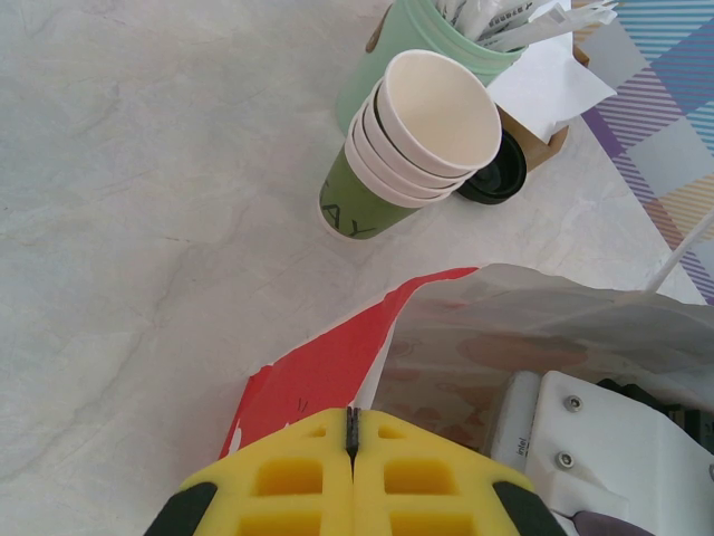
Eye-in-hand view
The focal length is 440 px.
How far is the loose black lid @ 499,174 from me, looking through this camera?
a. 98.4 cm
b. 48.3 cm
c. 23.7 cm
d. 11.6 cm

b. 48.3 cm

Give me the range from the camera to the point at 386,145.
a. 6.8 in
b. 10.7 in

b. 10.7 in

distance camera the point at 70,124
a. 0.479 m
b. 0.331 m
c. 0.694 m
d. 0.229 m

b. 0.331 m

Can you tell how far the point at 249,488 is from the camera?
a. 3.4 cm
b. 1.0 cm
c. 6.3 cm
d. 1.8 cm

c. 6.3 cm

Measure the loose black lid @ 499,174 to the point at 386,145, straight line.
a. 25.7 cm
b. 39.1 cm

a. 25.7 cm

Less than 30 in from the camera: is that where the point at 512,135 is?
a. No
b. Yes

b. Yes

